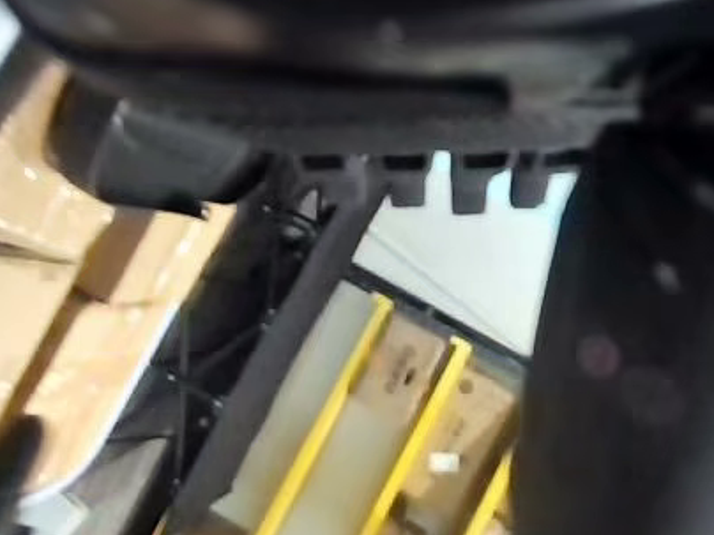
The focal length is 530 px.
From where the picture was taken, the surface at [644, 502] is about 56 mm away.
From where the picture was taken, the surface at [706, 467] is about 52 mm away.
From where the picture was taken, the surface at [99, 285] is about 560 mm away.
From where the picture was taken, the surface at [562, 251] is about 69 mm away.
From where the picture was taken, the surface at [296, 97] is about 59 mm away.
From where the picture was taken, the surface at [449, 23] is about 49 mm away.
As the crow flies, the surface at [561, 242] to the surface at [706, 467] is 32 mm.
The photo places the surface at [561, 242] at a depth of 69 mm.
